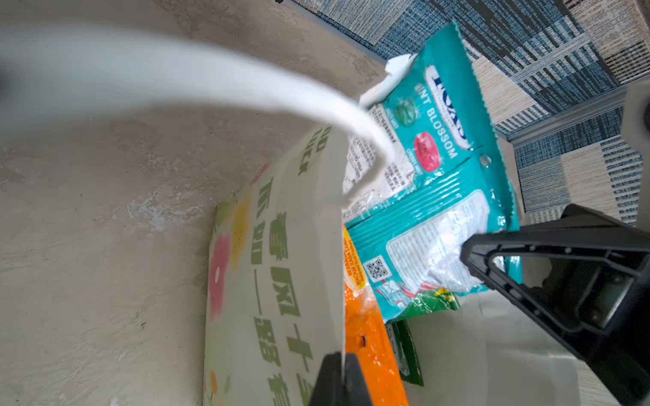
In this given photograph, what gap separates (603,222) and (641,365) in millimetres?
66

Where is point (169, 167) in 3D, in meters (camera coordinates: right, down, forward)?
(-0.164, -0.035, 0.319)

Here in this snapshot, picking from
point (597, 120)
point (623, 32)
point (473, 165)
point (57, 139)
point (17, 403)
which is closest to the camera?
point (473, 165)

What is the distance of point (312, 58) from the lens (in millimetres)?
465

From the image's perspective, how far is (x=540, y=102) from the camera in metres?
0.72

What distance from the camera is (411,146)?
0.16 meters

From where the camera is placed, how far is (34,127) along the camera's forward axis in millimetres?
271

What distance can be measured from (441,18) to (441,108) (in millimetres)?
488

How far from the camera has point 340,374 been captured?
0.268 ft

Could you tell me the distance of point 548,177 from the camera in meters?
0.78

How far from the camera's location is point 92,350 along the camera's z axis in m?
0.25

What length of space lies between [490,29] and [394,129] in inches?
21.51

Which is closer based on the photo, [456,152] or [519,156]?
[456,152]

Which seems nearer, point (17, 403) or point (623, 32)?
point (17, 403)

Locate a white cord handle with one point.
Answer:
(168, 78)

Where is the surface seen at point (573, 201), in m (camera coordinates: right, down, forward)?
(0.658, -0.004, 0.716)

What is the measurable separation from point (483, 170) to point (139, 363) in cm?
31.5

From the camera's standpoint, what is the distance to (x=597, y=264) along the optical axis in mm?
138
